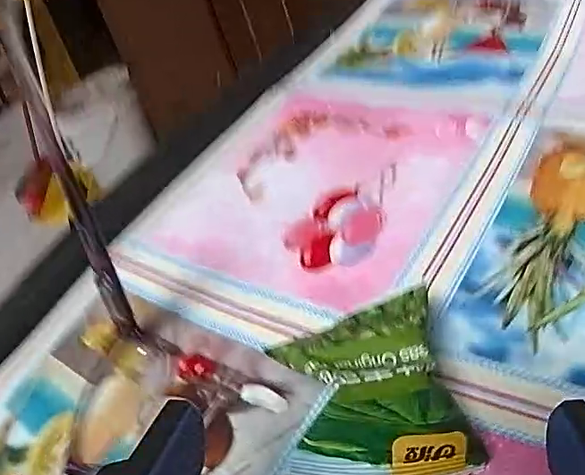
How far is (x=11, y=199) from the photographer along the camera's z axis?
212.9 centimetres

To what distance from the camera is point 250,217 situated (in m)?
0.242

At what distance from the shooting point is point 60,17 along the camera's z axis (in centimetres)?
166.6

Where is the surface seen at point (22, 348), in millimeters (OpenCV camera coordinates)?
(-125, 48, 228)

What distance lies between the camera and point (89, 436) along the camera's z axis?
18.1 cm

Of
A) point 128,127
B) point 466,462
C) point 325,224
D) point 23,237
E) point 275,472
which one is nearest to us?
point 466,462

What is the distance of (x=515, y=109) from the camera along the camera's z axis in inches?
9.54

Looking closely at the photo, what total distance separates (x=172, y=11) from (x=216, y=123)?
113.0 cm

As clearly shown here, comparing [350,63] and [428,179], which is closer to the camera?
[428,179]

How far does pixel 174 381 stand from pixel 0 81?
137.20 inches

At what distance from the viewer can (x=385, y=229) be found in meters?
0.211

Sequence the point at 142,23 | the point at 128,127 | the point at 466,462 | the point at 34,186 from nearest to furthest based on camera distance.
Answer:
the point at 466,462 < the point at 142,23 < the point at 128,127 < the point at 34,186

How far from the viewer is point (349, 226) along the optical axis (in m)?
0.218

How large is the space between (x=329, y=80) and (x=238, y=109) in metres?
0.057

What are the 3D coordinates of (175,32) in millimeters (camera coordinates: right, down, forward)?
(-313, -526, 1337)

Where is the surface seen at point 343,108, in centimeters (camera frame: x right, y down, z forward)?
(2.6, -6.9, 28.7)

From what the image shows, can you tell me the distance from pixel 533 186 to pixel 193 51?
1.284m

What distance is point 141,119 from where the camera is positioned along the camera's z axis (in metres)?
1.662

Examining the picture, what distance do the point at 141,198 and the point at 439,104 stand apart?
0.160 meters

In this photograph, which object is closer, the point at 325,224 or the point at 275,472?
the point at 275,472

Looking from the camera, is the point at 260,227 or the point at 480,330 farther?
the point at 260,227

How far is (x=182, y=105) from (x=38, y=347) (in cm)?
136.2

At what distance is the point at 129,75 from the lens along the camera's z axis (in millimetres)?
1558
